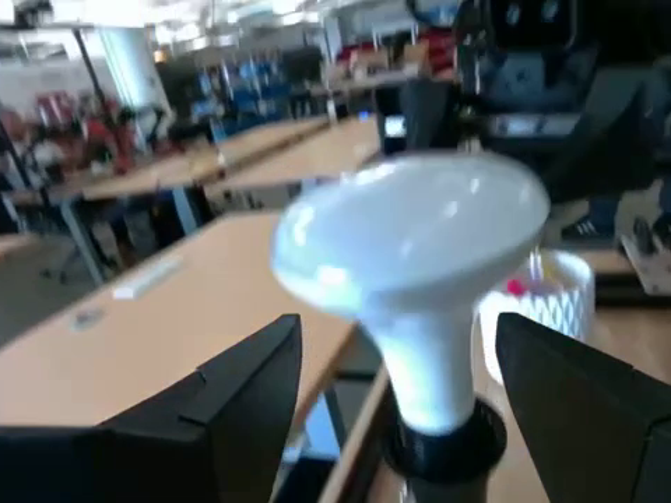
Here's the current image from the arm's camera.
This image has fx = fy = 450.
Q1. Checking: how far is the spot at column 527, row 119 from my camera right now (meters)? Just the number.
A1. 0.234

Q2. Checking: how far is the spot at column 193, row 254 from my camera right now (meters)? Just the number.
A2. 1.249

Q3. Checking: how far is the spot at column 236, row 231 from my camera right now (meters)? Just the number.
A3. 1.372

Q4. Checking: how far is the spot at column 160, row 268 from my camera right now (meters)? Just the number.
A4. 1.209

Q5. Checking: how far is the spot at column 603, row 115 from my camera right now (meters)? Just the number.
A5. 0.187

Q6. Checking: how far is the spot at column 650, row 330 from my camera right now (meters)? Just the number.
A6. 0.518

